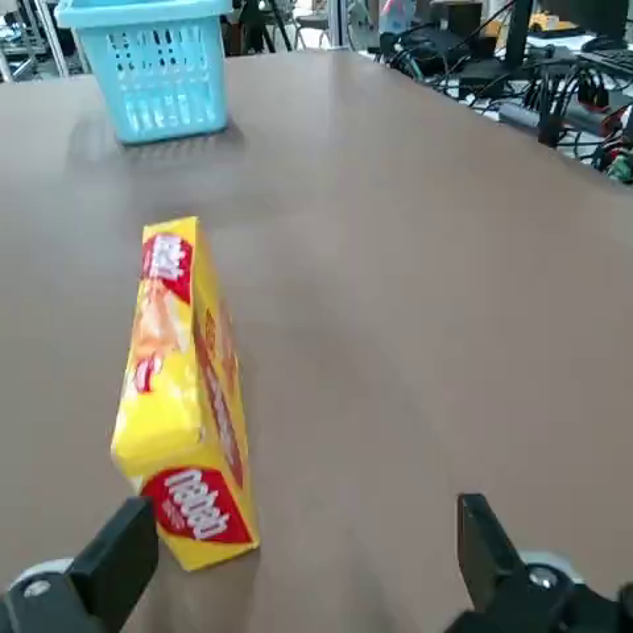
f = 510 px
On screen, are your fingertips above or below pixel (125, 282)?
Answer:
Below.
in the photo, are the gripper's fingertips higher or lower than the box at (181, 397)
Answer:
Lower.
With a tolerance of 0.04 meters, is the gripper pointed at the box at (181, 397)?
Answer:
Nope
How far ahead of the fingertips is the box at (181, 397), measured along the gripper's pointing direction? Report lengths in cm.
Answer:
Approx. 5.2 centimeters.
